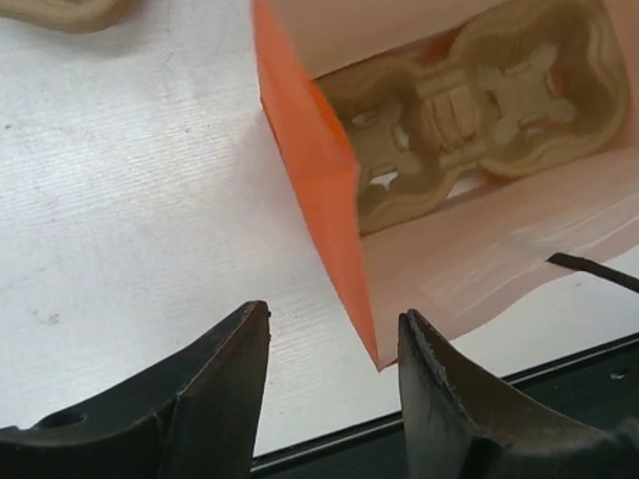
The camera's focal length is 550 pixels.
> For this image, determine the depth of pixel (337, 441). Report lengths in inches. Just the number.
16.6
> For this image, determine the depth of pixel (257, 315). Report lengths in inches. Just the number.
5.3
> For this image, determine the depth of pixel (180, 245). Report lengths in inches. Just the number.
15.6
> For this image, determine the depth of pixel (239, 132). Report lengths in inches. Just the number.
15.7
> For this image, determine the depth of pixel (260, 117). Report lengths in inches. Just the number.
15.8
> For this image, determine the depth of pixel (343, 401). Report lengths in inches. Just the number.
16.5
